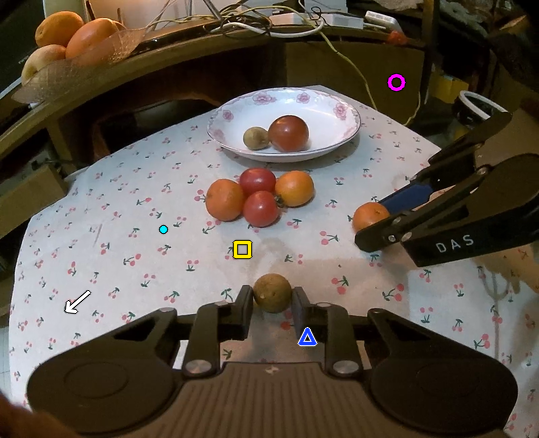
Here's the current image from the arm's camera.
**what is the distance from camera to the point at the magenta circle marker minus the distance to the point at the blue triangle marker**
15.3 in

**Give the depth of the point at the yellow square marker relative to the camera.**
7.9 in

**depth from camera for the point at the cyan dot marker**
8.6 in

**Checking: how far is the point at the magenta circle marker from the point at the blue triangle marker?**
25.4 in

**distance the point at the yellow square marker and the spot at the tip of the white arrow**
6.9 in

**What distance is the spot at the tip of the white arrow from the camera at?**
6.5 in

